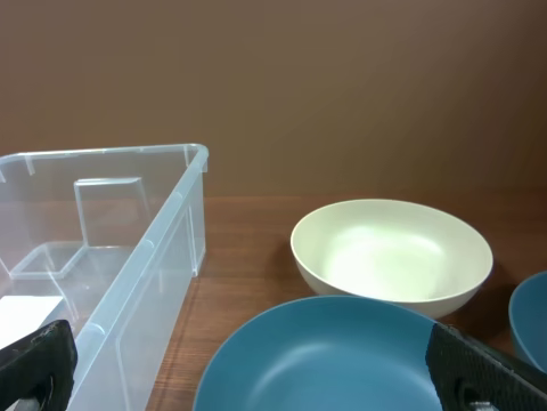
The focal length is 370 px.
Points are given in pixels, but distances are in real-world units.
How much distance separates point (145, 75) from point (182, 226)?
1.042 feet

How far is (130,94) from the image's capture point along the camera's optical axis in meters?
0.572

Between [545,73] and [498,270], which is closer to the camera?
[498,270]

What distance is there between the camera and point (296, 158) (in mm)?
607

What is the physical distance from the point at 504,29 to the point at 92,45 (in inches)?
23.04

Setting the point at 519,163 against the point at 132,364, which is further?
the point at 519,163

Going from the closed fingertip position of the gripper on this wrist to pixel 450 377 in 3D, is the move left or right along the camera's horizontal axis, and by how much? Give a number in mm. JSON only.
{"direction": "right", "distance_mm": 45}

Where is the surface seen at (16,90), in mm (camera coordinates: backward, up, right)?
(-576, 185, -414)

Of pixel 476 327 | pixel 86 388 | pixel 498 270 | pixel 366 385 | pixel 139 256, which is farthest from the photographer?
pixel 498 270

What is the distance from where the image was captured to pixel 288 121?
1.903ft

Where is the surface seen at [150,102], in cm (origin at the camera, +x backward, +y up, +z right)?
(-57.6, 16.3, -19.4)

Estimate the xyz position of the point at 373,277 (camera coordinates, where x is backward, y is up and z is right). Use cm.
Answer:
(-41.5, -8.1, 11.1)

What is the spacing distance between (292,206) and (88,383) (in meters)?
0.438

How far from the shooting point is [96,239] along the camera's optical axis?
19.35 inches

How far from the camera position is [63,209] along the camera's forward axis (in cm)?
47.8

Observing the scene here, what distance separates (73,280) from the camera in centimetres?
43.3

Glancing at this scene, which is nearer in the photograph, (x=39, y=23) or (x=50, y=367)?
(x=50, y=367)

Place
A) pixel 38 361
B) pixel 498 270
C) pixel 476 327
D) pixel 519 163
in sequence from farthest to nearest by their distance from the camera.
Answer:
1. pixel 519 163
2. pixel 498 270
3. pixel 476 327
4. pixel 38 361

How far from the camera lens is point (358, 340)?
0.313 meters

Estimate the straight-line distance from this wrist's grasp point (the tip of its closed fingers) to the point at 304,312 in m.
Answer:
0.227

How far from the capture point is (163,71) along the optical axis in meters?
0.554

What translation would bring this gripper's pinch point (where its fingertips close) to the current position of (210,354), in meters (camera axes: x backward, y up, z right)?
(-0.232, -0.098, -0.053)

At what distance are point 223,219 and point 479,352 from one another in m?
0.498

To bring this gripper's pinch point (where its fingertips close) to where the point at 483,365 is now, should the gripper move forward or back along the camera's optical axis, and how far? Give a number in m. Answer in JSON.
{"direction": "back", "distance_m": 0.019}

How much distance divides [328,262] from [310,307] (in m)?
0.135

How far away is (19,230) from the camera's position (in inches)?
18.07

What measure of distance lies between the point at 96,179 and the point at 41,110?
0.766ft
